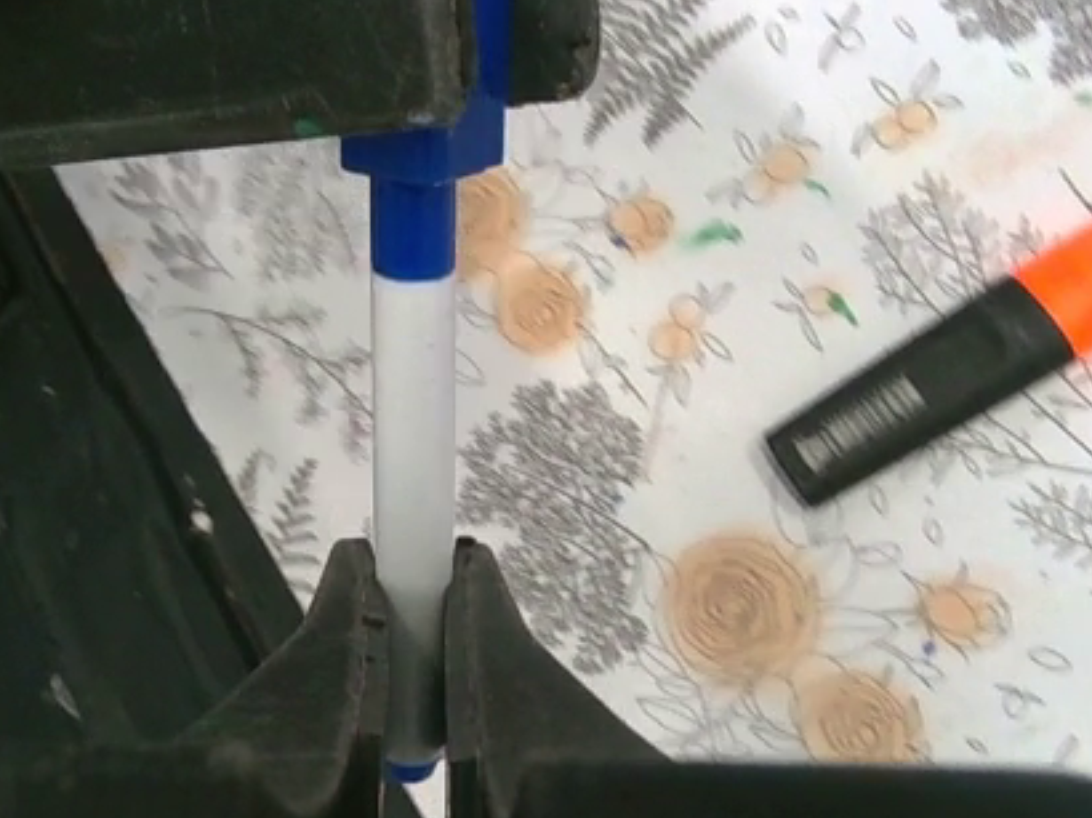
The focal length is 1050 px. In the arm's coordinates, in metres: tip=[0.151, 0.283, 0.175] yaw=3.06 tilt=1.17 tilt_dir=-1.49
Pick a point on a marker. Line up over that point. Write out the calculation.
Marker: at (1088, 289)
Spot straight below the gripper: (637, 643)
Error right in the picture ≈ 0.118 m
Error up in the picture ≈ 0.080 m
Picture right, in the arm's axes = (cos(yaw), sin(yaw)) = (cos(3.06), sin(3.06)) = (-0.997, 0.082)
Picture up, in the arm's axes = (-sin(yaw), cos(yaw)) = (-0.082, -0.997)
Move = error right × picture right + error up × picture up = 0.118 × (-0.997, 0.082) + 0.080 × (-0.082, -0.997) = (-0.124, -0.070) m
New position = tip + move = (0.151, 0.283) + (-0.124, -0.070) = (0.027, 0.213) m
Length of the move = √((-0.124)² + (-0.070)²) = 0.142 m
Lined up before the move (within 0.02 m)? 0.142 ≥ 0.02, so no
